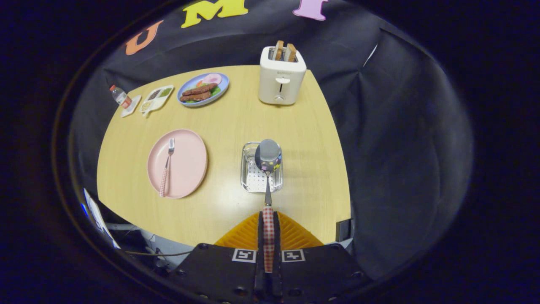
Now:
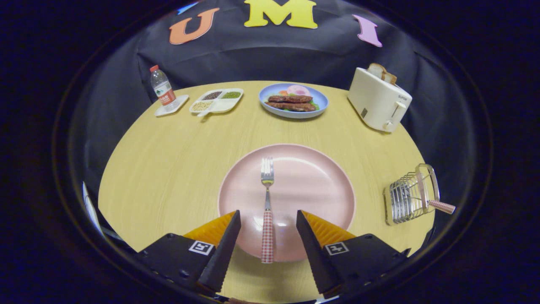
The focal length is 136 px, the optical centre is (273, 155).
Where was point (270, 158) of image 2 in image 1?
[172, 139]
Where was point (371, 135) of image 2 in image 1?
[262, 109]
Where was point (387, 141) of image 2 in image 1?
[281, 113]
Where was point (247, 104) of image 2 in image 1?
[173, 98]
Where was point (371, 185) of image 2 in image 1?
[236, 154]
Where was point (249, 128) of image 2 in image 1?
[169, 119]
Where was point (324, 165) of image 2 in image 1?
[198, 140]
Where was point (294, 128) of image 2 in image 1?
[194, 114]
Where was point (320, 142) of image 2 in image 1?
[206, 122]
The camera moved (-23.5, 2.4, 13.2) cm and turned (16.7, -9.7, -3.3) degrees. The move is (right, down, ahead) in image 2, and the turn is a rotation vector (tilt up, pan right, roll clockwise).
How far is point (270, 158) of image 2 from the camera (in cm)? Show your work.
In image 1: (172, 139)
Lens distortion: too large to triangulate
Depth: about 23.6 cm
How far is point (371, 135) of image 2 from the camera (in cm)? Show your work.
In image 1: (262, 109)
Lens distortion: too large to triangulate
Depth: about 31.0 cm
